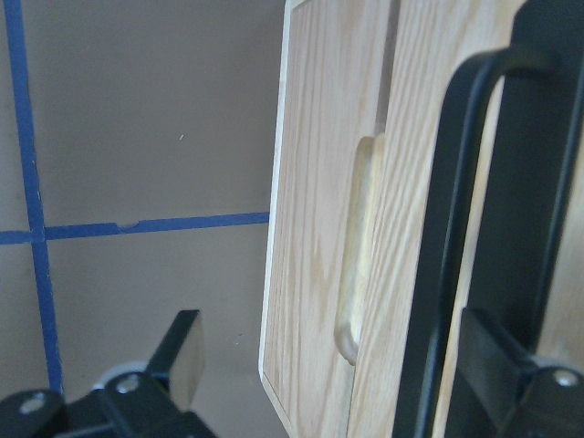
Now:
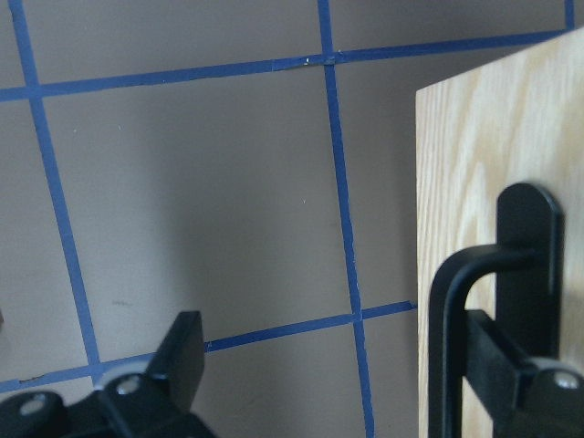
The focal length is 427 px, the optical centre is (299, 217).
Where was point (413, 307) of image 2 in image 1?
[123, 230]
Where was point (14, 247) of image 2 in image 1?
out of view
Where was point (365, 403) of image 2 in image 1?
[48, 346]
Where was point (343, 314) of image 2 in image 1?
[16, 230]
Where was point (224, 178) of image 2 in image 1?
out of view
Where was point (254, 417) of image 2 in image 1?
out of view
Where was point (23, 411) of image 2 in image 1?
on the gripper
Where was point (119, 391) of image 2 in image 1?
on the gripper
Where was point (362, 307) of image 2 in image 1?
[45, 225]
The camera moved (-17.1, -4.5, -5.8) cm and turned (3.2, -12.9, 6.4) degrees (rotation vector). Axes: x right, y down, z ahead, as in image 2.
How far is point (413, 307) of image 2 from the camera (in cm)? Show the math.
Match in image 1: (123, 230)
Lens distortion: small
Corrected for the turn = (123, 230) rotated by (-3.2, 12.9, -6.4) degrees = (231, 266)
Disparity in x = 231 − 413 = -182 px
Pixels from centre = 231 − 299 = -68 px
Depth = (focal length × move right − pixels from centre × move ahead) ÷ disparity = (427 × (-17.1) − (-68) × (-5.8)) ÷ (-182) = (-7301.7 − 394.4) ÷ (-182) = -7696.1 ÷ (-182) = 42.3 cm
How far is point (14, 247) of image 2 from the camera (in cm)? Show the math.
Match in image 1: out of view, so can't triangulate
Estimated depth ≈ 35.1 cm
